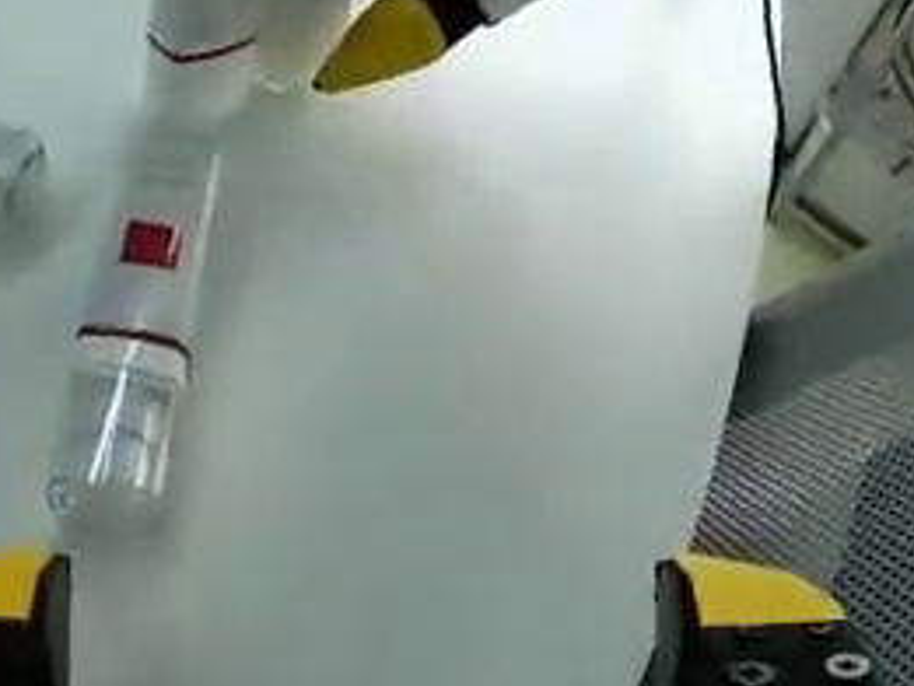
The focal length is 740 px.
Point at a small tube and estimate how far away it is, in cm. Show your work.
Pixel: (138, 334)
Endpoints: (85, 316), (191, 338)
Span in pixels = sqrt((191 - 85)**2 + (338 - 316)**2) = 108 px
Real span ~ 2.7 cm
Depth = focal length * real span / span in pixels = 740 * 2.7 / 108 = 18.5 cm
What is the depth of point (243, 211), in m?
0.252
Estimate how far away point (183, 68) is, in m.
0.254
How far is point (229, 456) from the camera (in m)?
0.186
